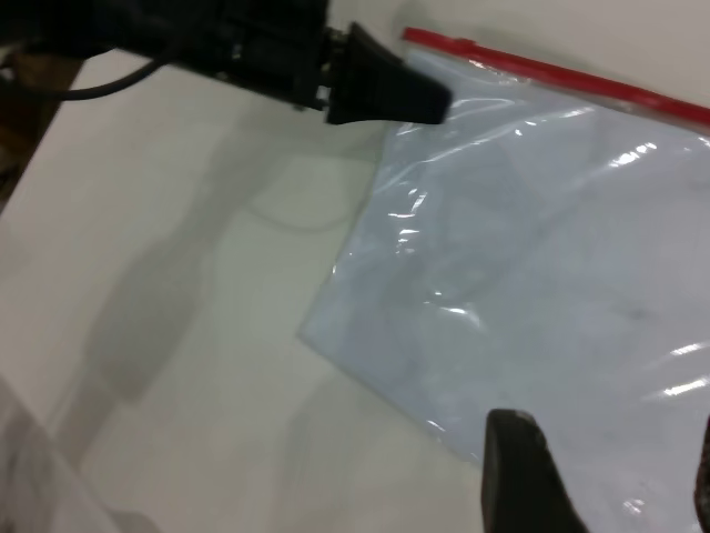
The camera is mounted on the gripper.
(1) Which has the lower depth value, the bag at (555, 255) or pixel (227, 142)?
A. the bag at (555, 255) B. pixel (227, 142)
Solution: A.
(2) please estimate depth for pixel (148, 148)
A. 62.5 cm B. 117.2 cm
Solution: A.
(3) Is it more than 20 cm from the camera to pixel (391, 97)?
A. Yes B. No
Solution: A.
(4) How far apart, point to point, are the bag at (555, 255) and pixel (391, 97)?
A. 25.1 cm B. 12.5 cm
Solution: B.
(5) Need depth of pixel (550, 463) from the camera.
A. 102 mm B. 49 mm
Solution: A.
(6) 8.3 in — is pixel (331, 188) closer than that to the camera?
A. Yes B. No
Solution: B.
